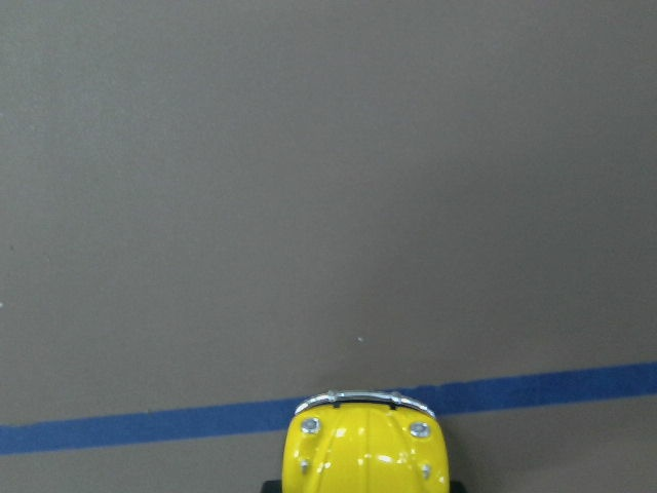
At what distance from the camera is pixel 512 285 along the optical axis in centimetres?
15.8

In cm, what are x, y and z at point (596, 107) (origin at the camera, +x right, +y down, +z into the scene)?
(9.0, -4.8, 16.0)

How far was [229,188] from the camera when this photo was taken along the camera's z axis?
170 millimetres

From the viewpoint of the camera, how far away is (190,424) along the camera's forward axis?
16.4 cm

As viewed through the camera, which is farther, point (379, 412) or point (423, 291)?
point (423, 291)

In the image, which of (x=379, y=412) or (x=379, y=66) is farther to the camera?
(x=379, y=66)

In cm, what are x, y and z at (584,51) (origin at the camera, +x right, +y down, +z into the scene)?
(8.7, -6.7, 16.2)

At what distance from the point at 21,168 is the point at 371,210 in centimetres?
13.2

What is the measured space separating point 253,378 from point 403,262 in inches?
2.57

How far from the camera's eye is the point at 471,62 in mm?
165

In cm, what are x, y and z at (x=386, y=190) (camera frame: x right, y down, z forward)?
(2.0, -2.0, 16.5)

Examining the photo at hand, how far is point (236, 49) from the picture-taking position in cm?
17.4

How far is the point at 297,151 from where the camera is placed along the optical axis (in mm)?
169

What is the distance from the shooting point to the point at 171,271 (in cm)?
16.9

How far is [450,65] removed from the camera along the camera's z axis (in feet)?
0.544

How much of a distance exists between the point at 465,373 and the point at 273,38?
0.443 ft

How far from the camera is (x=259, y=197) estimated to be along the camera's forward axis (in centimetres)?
16.9

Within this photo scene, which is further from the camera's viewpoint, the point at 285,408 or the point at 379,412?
the point at 285,408

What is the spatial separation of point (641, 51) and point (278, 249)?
0.140 m

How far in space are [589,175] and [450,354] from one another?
0.076m
